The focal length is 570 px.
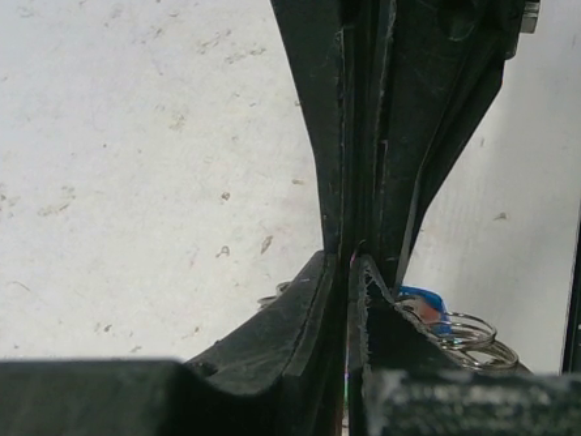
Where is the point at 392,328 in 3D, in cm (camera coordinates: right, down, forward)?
(1.7, 1.8, 9.1)

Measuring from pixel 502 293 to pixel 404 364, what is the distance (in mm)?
199

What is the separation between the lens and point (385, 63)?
0.390 feet

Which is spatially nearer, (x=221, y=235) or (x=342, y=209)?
(x=342, y=209)

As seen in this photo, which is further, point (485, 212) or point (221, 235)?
point (221, 235)

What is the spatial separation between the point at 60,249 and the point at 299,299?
277 mm

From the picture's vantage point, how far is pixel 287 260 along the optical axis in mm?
301

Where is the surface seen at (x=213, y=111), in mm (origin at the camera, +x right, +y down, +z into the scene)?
(-49, -70, 379)

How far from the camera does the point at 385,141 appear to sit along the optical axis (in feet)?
0.424

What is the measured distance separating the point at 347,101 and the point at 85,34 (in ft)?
1.314

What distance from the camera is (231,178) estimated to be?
0.342 m

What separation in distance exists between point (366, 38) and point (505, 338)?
175mm

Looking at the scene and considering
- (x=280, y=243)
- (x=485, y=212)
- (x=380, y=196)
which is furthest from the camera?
(x=280, y=243)

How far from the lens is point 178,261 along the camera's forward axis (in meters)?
0.321

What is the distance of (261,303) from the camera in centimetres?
29.1

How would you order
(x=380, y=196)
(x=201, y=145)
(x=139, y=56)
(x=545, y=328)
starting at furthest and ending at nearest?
1. (x=139, y=56)
2. (x=201, y=145)
3. (x=545, y=328)
4. (x=380, y=196)

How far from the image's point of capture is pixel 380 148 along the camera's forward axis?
0.428ft

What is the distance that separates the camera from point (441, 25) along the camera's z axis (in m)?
0.112

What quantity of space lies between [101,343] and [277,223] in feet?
0.357

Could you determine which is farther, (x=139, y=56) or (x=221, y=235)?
(x=139, y=56)

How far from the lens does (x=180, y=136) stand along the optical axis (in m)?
0.373

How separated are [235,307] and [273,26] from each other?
0.715 ft

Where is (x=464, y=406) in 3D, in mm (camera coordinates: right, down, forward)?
(10, 11, 31)
